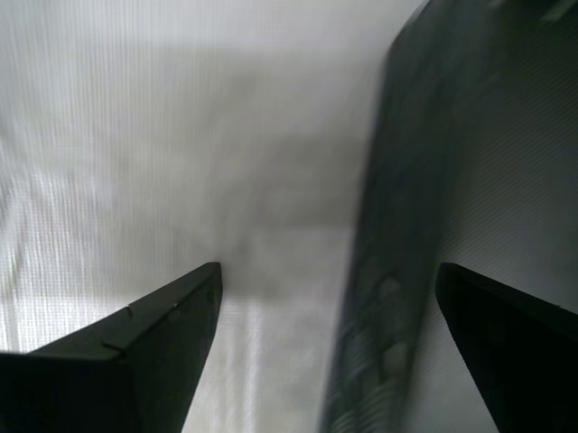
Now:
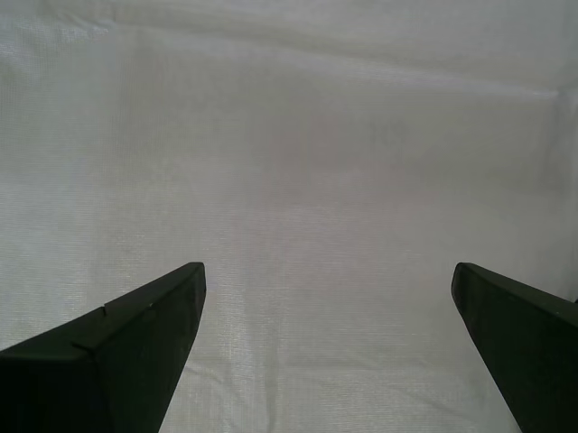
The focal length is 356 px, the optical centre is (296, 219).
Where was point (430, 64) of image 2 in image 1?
out of view
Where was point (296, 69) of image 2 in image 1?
out of view
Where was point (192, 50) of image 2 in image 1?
out of view
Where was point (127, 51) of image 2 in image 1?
out of view
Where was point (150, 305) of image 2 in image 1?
on the gripper
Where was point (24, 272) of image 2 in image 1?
out of view
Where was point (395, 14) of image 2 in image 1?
out of view
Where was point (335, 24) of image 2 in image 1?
out of view
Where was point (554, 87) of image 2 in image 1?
out of view
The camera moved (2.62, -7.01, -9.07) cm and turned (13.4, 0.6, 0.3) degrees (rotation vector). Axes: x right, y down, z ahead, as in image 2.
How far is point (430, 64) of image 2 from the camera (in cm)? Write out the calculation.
Same point in image 1: out of view, so can't triangulate
Depth ≈ 23.6 cm
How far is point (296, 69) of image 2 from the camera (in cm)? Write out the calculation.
Same point in image 1: out of view, so can't triangulate
Depth ≈ 22.2 cm
